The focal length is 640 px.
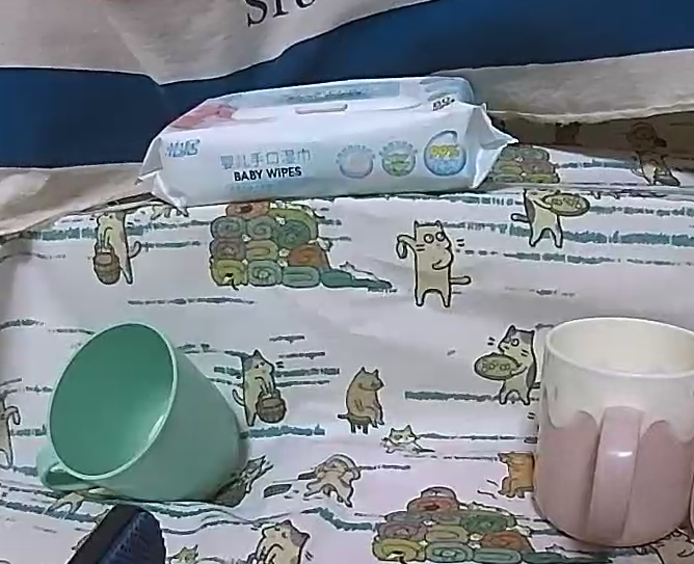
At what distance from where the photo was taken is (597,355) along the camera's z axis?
0.30 meters

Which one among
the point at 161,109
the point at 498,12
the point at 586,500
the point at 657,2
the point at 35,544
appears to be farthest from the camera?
the point at 161,109

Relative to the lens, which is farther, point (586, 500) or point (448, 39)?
point (448, 39)

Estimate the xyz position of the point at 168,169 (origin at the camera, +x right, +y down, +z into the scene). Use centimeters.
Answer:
(-10.8, -6.8, 37.3)

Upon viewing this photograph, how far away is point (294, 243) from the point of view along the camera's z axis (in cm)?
37.2

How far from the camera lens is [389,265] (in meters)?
0.37

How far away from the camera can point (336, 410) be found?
0.40 m

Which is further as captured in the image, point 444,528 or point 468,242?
point 468,242

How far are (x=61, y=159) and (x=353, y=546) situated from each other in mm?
300

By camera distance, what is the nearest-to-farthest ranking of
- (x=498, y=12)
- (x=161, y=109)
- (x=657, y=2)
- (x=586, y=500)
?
(x=586, y=500)
(x=657, y=2)
(x=498, y=12)
(x=161, y=109)

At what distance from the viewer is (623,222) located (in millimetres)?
346

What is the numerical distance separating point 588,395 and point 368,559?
12.4 centimetres

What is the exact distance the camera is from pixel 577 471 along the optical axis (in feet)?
0.85

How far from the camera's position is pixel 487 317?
0.37m

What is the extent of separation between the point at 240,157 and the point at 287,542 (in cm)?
21.1

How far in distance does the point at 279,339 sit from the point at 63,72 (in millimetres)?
226

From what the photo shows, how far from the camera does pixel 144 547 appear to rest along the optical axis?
0.10 meters

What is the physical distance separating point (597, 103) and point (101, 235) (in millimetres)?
336

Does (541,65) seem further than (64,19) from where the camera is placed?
Yes

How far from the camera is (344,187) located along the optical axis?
14.26 inches

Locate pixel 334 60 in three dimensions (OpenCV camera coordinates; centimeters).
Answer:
(-1.2, -16.0, 44.4)

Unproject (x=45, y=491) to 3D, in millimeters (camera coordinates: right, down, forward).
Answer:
(-185, 121, 339)
